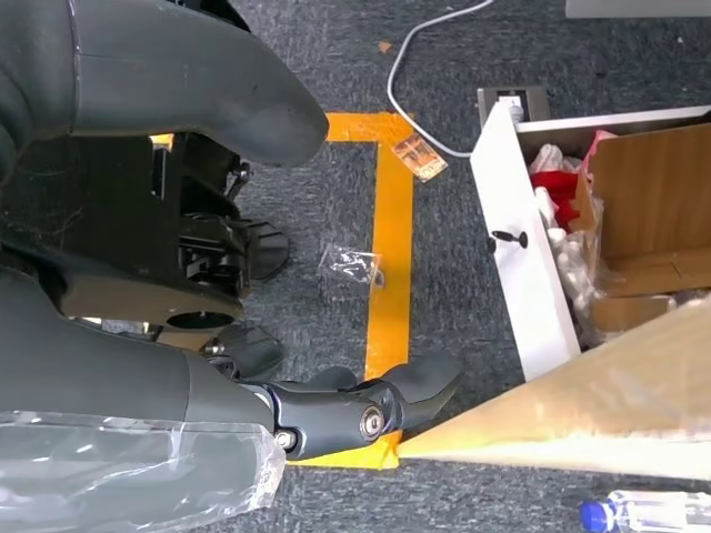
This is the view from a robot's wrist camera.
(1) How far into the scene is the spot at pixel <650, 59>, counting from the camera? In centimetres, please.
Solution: roughly 95.4 centimetres
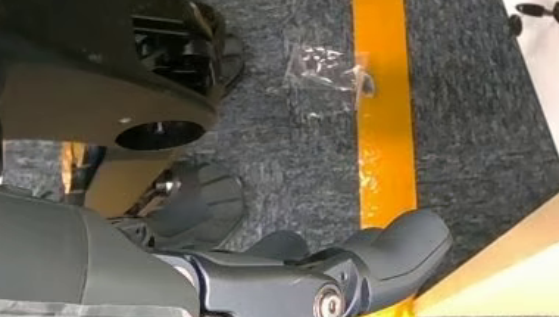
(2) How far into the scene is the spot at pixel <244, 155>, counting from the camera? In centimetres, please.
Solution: roughly 77.1 centimetres
